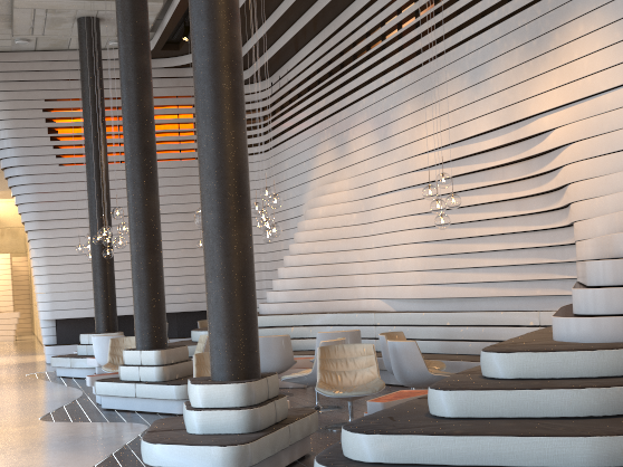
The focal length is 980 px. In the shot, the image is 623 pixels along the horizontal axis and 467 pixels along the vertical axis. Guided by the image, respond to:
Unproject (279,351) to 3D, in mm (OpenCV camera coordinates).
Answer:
(-384, 1427, 11846)

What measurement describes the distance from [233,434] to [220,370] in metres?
0.51

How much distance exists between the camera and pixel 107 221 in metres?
16.6

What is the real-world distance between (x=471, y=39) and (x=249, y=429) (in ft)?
18.6

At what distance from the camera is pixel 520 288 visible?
36.7 feet

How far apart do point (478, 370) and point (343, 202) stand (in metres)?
8.27

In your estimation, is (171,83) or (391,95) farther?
(171,83)

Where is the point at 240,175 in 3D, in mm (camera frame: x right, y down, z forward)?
(-519, -418, 7258)

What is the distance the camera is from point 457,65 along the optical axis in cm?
1118

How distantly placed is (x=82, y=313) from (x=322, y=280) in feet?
22.9

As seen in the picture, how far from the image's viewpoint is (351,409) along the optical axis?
30.4 ft

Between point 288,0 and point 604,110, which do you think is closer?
point 604,110

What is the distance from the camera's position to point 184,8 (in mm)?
16325

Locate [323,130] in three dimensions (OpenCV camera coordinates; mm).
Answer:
(190, -1652, 15929)

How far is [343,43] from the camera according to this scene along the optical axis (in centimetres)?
1510

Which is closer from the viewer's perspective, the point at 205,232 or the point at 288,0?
the point at 205,232

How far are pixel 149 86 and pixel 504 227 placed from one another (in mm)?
4403

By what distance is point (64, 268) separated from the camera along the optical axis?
19.7 meters

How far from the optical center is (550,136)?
31.0ft

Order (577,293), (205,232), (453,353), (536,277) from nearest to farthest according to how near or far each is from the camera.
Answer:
(577,293), (205,232), (536,277), (453,353)

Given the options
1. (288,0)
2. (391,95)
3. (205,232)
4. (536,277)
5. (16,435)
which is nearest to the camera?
(205,232)

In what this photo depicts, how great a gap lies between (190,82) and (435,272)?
9280 millimetres

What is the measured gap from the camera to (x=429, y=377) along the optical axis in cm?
962
